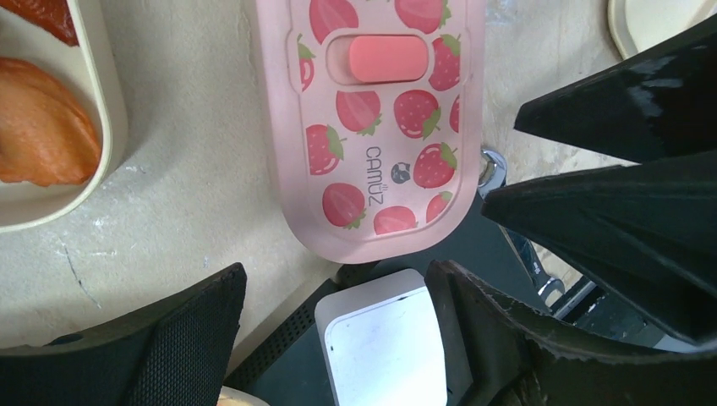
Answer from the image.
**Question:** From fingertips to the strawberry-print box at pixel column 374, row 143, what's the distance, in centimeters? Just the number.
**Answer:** 5.6

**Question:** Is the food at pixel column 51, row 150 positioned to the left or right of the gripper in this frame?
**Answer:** left

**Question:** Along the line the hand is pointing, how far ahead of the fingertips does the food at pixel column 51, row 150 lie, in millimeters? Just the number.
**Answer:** 31

